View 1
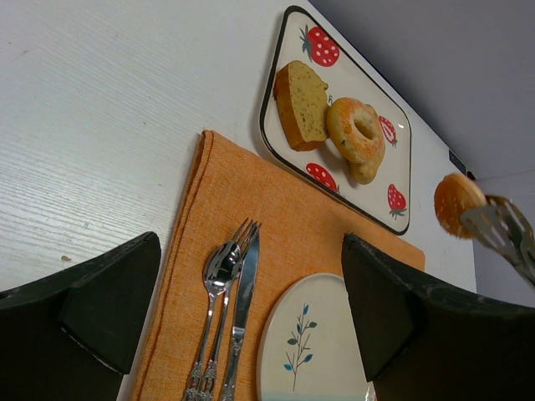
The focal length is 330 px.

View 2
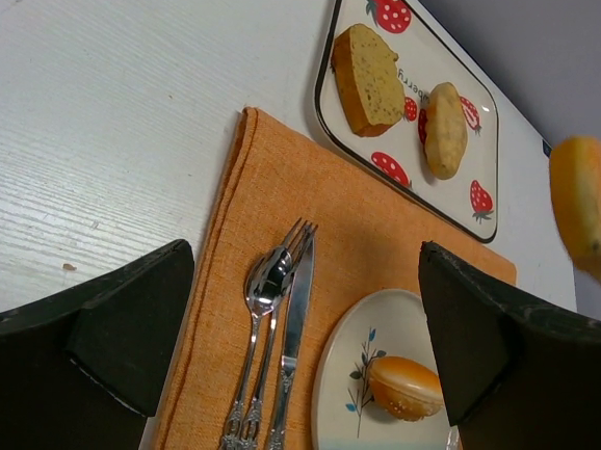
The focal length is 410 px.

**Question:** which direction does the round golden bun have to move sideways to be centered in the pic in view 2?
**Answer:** left

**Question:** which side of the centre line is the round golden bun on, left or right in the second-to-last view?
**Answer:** right

